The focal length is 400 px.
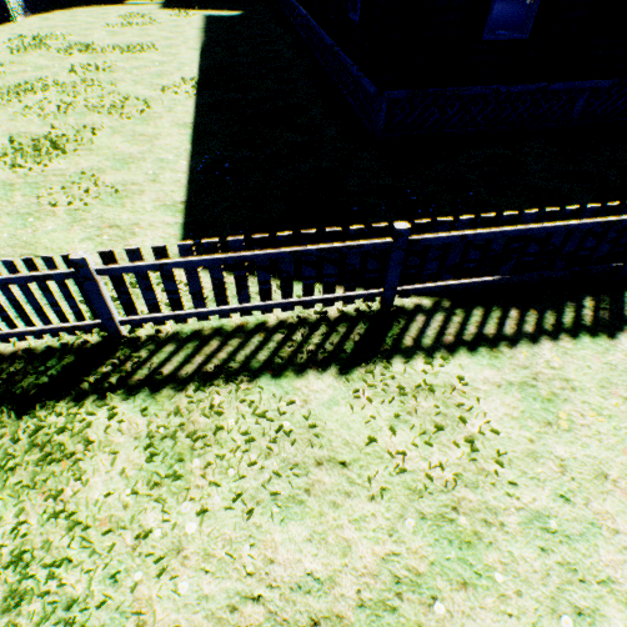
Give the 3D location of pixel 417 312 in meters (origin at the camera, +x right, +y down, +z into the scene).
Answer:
(1.41, -0.01, 5.46)

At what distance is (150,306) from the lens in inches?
191

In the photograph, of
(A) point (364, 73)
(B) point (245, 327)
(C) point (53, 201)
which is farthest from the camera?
(A) point (364, 73)

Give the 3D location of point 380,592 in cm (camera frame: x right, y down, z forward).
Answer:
(53, 222, 326)

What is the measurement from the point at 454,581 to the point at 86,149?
407 inches

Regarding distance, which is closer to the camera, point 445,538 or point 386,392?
point 445,538

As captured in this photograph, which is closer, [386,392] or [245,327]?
[386,392]

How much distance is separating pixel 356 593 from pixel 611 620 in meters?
1.94

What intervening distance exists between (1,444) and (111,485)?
127cm

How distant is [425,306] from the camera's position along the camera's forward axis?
5545 millimetres

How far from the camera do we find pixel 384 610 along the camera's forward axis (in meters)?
3.18

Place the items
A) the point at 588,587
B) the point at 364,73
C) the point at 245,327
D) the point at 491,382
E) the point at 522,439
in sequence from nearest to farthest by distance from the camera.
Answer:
1. the point at 588,587
2. the point at 522,439
3. the point at 491,382
4. the point at 245,327
5. the point at 364,73

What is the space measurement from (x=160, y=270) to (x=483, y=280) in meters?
4.19

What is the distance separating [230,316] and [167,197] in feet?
11.8

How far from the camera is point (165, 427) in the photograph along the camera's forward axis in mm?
4161

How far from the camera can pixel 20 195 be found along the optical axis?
747 cm

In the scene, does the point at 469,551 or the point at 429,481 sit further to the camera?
the point at 429,481

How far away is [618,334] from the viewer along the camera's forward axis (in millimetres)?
5257

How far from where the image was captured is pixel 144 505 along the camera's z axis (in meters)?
3.66

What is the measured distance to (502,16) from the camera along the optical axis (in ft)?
50.6

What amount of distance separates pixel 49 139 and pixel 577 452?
11.6 m

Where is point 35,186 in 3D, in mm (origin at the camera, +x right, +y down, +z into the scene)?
(-5511, -2513, 7715)

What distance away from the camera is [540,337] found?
5.18 m
